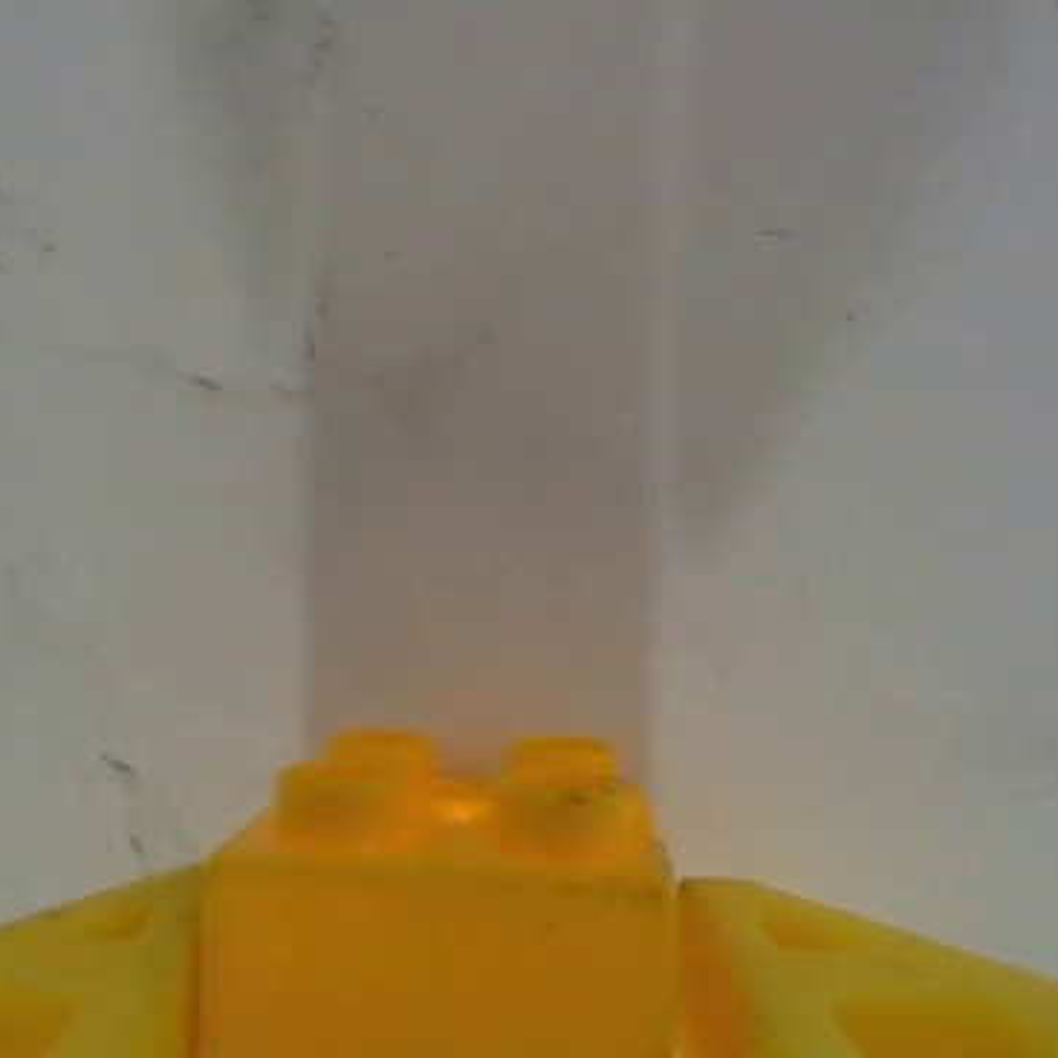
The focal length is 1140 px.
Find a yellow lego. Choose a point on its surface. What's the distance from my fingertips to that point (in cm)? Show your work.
Where the fingertips would meet: at (460, 931), depth: about 9.3 cm
Yellow lego: at (437, 952), depth: about 8.0 cm
Forward = object depth - fingertip depth = 8.0 - 9.3 = -1.3 cm
Right of the fingertips: about -0.2 cm
Down from the fingertips: about -0.4 cm
Distance = sqrt(forward^2 + right^2 + down^2) = sqrt((-1.3)^2 + (-0.2)^2 + (-0.4)^2) = 1.4 cm
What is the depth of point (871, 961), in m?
0.074
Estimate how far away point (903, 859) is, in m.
0.102
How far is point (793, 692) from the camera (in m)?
0.103
